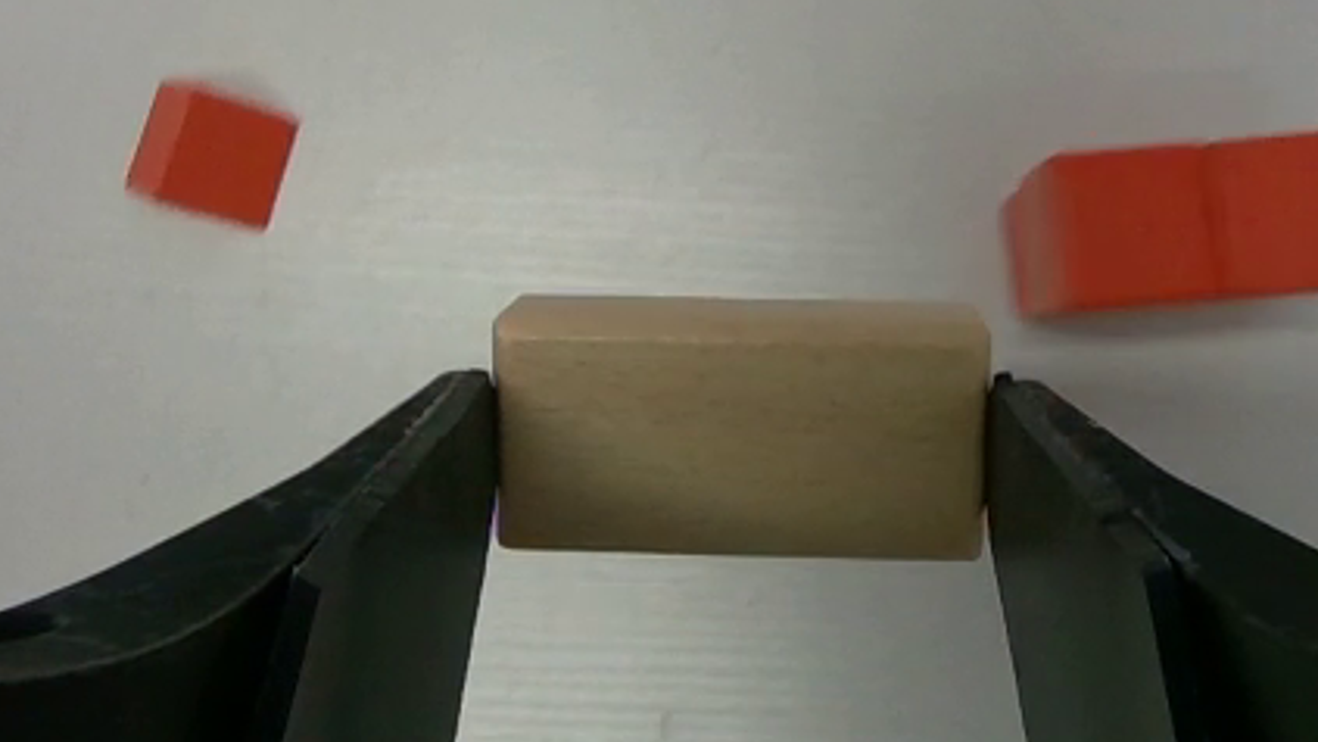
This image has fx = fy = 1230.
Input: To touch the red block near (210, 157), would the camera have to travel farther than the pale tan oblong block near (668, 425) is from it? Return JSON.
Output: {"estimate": "yes"}
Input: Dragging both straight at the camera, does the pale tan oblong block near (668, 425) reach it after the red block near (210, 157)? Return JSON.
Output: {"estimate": "no"}
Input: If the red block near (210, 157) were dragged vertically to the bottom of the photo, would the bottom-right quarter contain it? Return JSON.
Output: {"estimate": "no"}
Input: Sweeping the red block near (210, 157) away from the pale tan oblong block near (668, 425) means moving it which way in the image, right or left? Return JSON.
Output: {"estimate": "left"}
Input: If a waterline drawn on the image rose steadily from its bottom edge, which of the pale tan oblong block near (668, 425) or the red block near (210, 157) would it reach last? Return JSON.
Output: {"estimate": "the red block"}
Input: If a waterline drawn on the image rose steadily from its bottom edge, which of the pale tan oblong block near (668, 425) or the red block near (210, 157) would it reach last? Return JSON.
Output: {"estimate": "the red block"}
